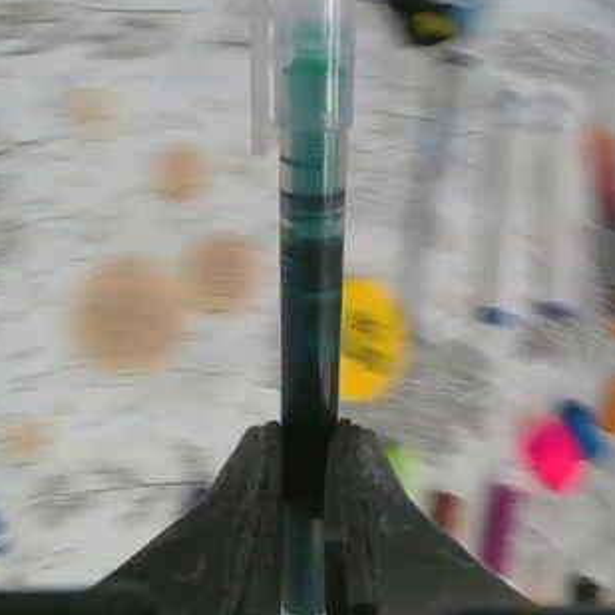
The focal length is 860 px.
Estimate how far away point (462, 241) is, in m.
0.393
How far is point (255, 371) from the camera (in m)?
0.323
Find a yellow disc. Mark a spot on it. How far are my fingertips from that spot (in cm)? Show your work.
Where the fingertips would meet: pixel (316, 447), depth ≈ 14.9 cm
Yellow disc: pixel (375, 329), depth ≈ 35.4 cm
Ahead = object depth - fingertip depth = 35.4 - 14.9 = 20.5 cm
Right of the fingertips ≈ 2.1 cm
Down from the fingertips ≈ -2.3 cm
Straight-line distance = √(ahead² + right² + down²) = √(20.5² + 2.1² + (-2.3)²) = 20.7 cm
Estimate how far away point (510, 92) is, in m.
0.415
